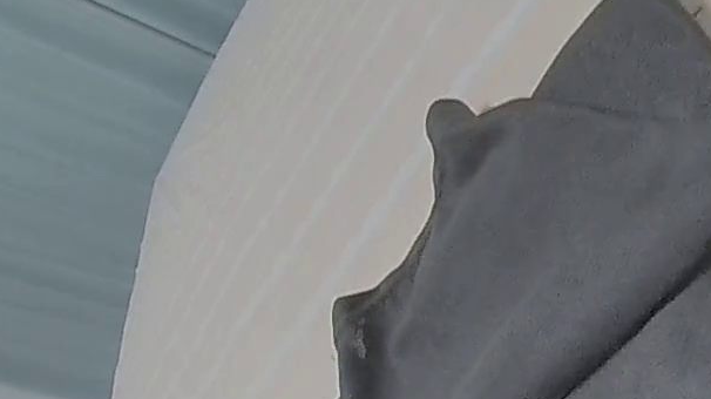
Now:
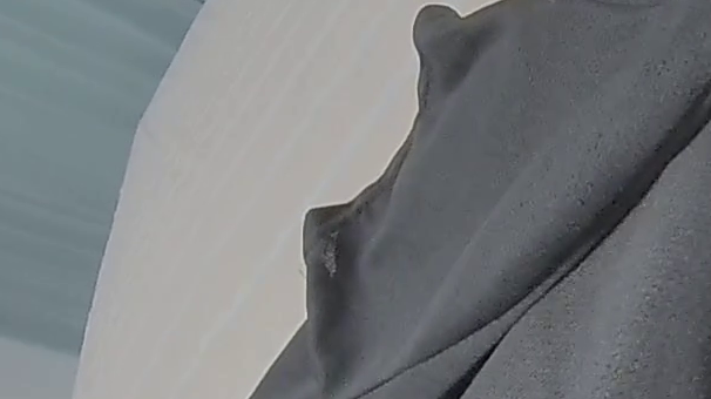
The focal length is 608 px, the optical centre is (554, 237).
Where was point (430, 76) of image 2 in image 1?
[443, 169]
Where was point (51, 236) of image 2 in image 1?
[72, 290]
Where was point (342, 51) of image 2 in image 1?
[356, 126]
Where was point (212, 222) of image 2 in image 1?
[239, 289]
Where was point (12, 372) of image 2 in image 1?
out of view
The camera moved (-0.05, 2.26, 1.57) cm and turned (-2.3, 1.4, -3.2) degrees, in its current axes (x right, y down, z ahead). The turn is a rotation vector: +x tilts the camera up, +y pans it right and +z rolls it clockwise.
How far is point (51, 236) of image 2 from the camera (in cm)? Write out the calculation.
Same point in image 1: (72, 290)
Lens distortion: too large to triangulate
Depth ≈ 181.7 cm
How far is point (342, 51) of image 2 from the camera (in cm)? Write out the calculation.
Same point in image 1: (356, 126)
Lens distortion: too large to triangulate
Depth ≈ 37.4 cm
